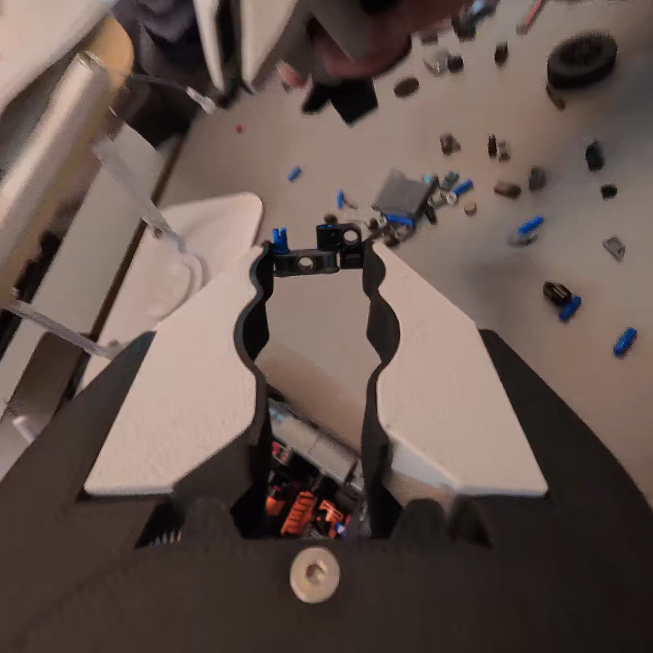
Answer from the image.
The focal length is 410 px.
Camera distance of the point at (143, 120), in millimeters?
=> 508
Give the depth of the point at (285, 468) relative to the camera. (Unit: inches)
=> 9.3
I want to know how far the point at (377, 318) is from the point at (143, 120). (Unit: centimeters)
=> 54.5
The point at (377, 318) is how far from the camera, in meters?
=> 0.109
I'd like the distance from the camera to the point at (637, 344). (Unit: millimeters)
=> 222
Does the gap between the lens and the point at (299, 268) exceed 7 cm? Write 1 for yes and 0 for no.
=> 1
